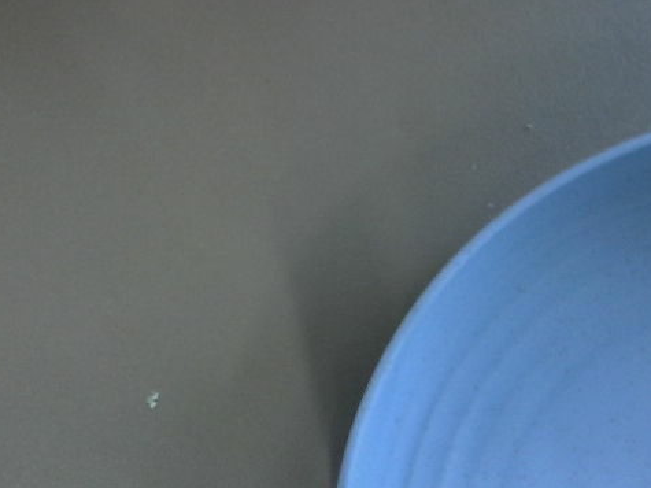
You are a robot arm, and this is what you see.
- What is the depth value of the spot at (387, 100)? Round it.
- Roughly 7 in.
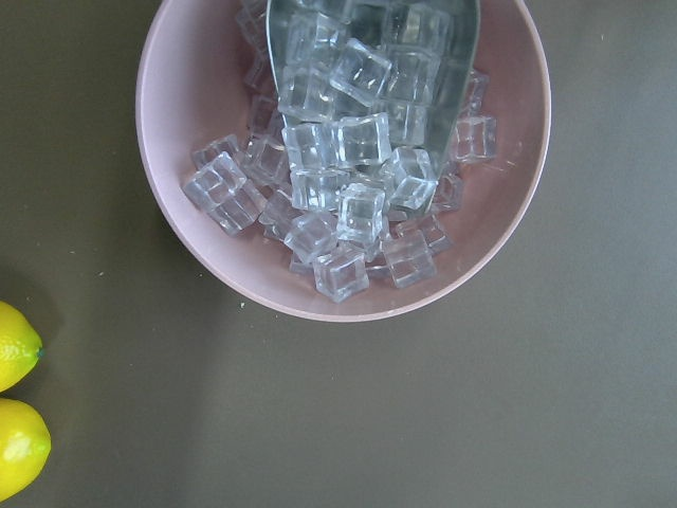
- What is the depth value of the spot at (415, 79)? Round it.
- Roughly 9 in.
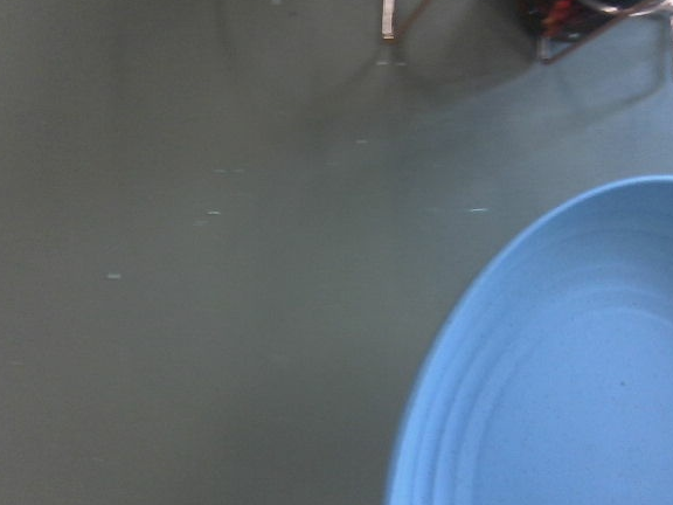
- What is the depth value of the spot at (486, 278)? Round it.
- Roughly 7 in.
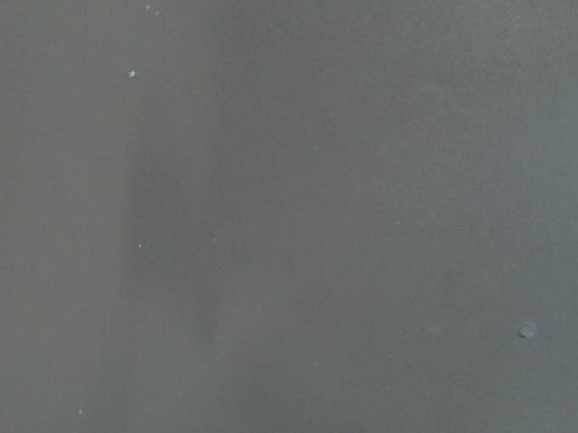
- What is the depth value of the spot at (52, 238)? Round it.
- Roughly 10 in.
